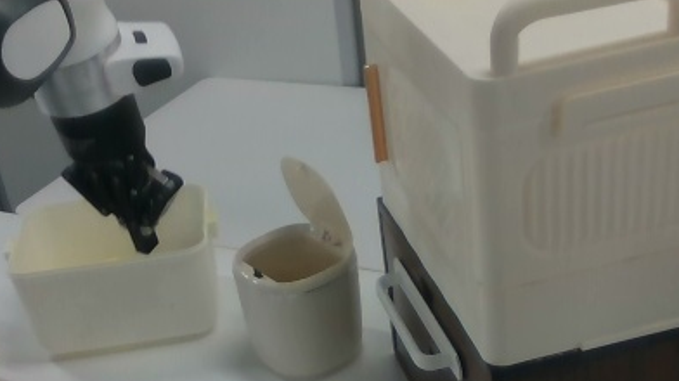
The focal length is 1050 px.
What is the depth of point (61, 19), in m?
0.793
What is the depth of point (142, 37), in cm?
89.3
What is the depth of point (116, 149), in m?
0.918
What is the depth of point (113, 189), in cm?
98.0
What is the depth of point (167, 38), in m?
0.895
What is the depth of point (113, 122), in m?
0.903
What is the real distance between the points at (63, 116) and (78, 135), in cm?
2.3
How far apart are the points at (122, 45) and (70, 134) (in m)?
0.090
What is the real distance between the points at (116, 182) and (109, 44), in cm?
13.7
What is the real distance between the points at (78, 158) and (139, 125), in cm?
6.1
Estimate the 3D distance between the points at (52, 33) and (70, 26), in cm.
2.1
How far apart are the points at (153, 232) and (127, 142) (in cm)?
12.0
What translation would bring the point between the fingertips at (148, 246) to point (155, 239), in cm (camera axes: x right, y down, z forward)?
0.9, -0.6, -1.4
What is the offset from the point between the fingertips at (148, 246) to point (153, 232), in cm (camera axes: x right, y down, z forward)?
0.9, -1.2, -2.2
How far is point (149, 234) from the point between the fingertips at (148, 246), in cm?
2.9
